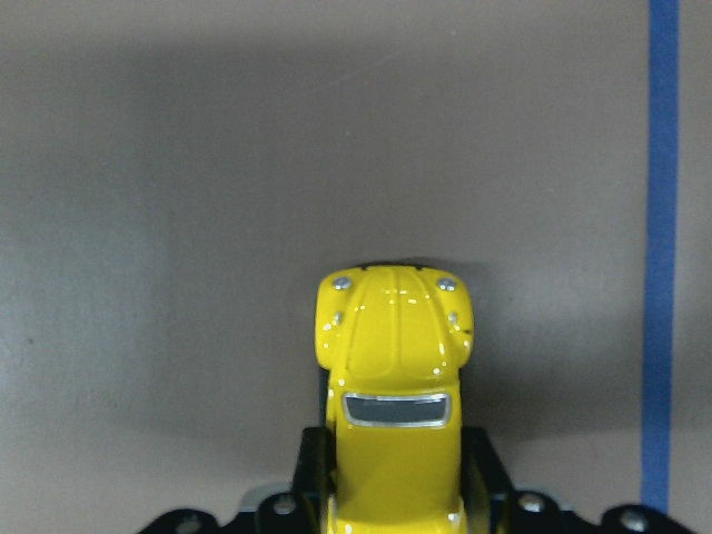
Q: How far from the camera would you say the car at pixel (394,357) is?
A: 5.6 inches
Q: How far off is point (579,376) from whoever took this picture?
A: 7.0 inches
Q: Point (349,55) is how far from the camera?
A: 6.6 inches
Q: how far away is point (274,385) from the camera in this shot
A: 6.9 inches
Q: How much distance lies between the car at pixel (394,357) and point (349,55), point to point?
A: 3.9 inches
